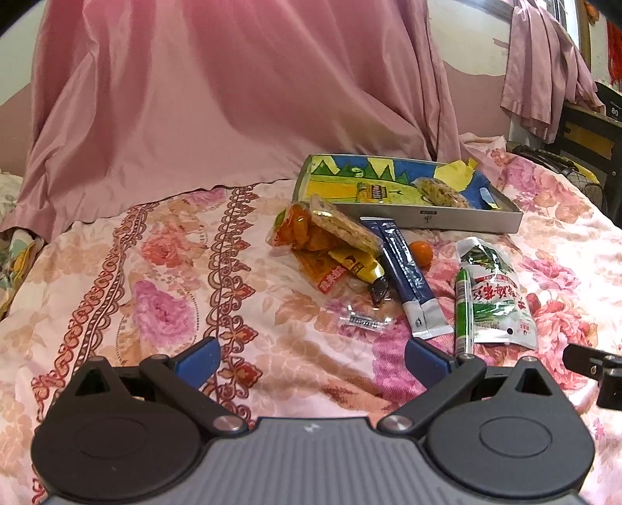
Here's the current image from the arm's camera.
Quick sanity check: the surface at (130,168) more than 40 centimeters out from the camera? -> yes
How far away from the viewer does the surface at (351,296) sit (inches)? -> 11.4 inches
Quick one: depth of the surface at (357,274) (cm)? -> 29.5 centimeters
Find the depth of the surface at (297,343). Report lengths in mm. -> 236 millimeters
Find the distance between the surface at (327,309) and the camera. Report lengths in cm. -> 27.3 centimeters
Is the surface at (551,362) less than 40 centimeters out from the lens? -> yes
